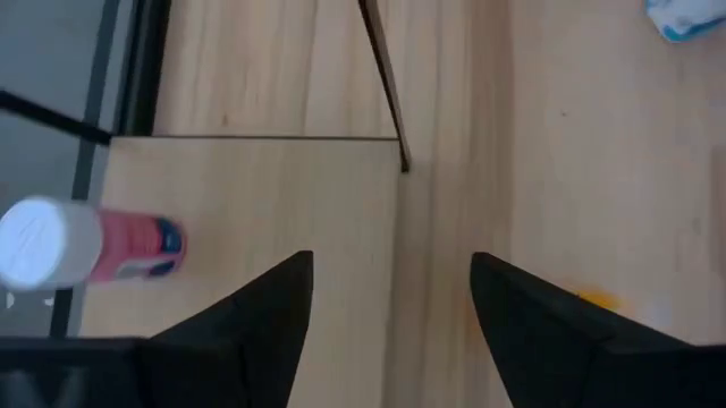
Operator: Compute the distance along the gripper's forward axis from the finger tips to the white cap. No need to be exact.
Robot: 0.04 m
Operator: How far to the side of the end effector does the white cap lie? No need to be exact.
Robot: left: 0.14 m
